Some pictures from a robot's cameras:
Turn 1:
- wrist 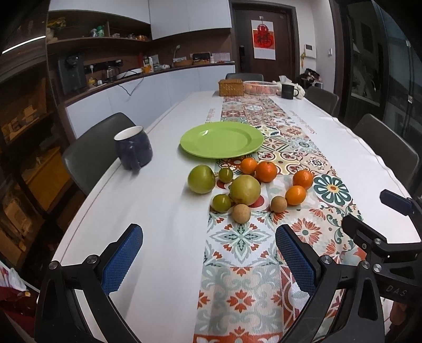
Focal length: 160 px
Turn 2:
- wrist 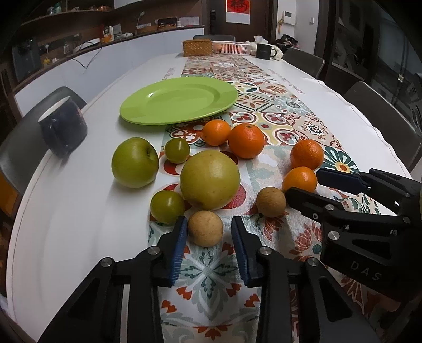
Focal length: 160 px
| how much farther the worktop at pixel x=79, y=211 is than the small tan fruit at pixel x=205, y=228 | 3.2cm |
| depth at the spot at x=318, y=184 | 15.8cm |
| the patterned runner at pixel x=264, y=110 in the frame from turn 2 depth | 25.9cm |
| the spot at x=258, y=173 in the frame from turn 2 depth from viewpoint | 16.9cm |
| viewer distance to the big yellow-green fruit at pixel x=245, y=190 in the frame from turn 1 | 23.1cm |
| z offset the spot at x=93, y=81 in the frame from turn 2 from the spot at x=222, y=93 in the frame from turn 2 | 57.5cm |
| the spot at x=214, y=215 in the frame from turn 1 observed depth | 25.1cm |
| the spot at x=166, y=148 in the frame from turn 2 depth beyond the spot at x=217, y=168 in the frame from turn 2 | 4.7cm |
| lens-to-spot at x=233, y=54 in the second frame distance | 72.0cm |
